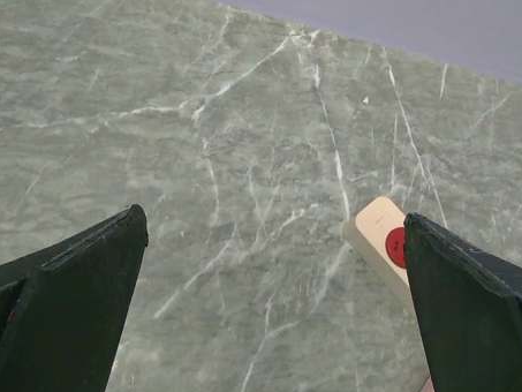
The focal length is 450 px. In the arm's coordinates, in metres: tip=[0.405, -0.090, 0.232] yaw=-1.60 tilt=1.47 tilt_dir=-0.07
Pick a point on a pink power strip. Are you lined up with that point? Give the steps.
Pink power strip: pixel (373, 233)
Spot straight below the gripper: (180, 347)
Offset right in the picture ~ 0.145 m
Offset up in the picture ~ 0.097 m
Picture right, in the arm's axes = (cos(yaw), sin(yaw)) = (cos(-1.60), sin(-1.60)) = (-0.029, -1.000)
Picture up, in the arm's axes = (-sin(yaw), cos(yaw)) = (1.000, -0.029)
Move = offset right * picture right + offset up * picture up = 0.145 * (-0.029, -1.000) + 0.097 * (1.000, -0.029) = (0.093, -0.148) m
Target = tip + move = (0.405, -0.090) + (0.093, -0.148) = (0.498, -0.238) m
Length of the move = sqrt(0.093**2 + (-0.148)**2) = 0.175 m
Lined up (within 0.02 m)? 0.175 >= 0.02, so no
